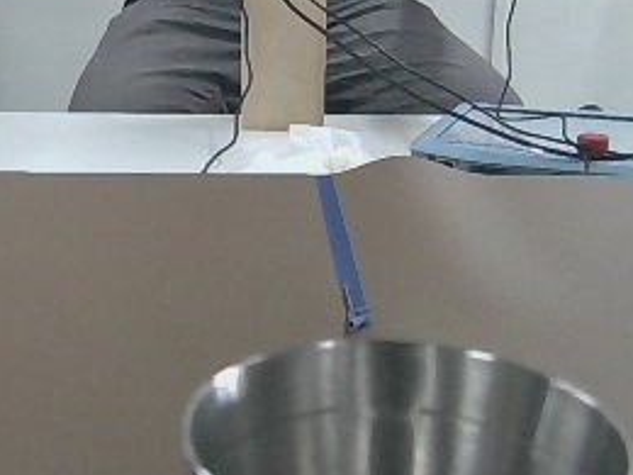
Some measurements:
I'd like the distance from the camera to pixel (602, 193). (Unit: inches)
Approx. 26.1 in.
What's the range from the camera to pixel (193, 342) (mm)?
Approx. 443 mm.
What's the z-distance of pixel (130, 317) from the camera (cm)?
Approx. 46.3 cm.
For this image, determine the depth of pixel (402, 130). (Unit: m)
Approx. 1.291 m.
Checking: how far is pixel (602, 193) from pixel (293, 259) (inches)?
Approx. 8.5 in.
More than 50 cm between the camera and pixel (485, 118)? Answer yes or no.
Yes.
